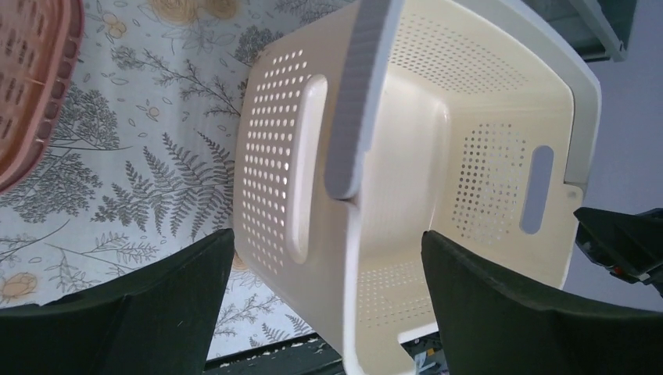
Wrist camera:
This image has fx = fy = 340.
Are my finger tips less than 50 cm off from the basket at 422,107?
Yes
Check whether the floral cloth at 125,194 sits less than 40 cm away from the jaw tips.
Yes
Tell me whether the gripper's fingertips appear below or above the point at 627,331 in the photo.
Above
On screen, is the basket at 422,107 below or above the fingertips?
Above
